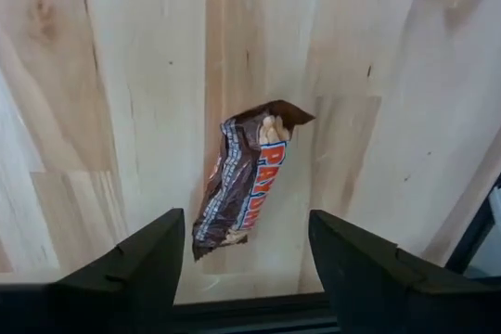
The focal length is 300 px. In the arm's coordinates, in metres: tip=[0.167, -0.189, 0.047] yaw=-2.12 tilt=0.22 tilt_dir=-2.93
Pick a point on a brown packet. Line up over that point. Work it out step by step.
Brown packet: at (256, 130)
Spot straight below the gripper: (230, 172)
Gap right in the picture ≈ 0.011 m
Gap up in the picture ≈ 0.022 m
Picture right, in the arm's axes = (cos(yaw), sin(yaw)) = (cos(-2.12), sin(-2.12)) = (-0.522, -0.853)
Picture up, in the arm's axes = (-sin(yaw), cos(yaw)) = (0.853, -0.522)
Move = gap right × picture right + gap up × picture up = 0.011 × (-0.522, -0.853) + 0.022 × (0.853, -0.522) = (0.013, -0.021) m
Target = tip + move = (0.167, -0.189) + (0.013, -0.021) = (0.180, -0.210) m
Distance to move = √(0.013² + (-0.021)²) = 0.025 m
Lined up to begin with (within 0.02 m)? 0.025 ≥ 0.02, so no
